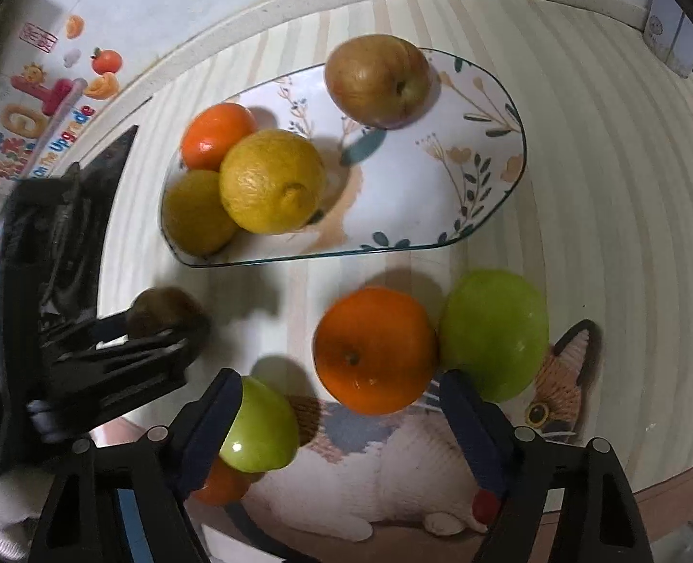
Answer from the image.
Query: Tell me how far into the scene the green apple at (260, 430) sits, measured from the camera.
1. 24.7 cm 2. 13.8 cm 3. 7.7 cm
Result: 2.
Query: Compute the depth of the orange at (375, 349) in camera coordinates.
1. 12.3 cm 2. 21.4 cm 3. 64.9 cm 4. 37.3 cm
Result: 1.
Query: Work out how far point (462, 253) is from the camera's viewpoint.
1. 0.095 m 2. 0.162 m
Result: 2.
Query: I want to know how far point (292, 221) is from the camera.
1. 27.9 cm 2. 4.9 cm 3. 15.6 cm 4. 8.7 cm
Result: 3.
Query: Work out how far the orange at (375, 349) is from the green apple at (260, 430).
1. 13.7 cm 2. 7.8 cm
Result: 2.
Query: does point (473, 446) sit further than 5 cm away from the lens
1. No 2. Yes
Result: 2.
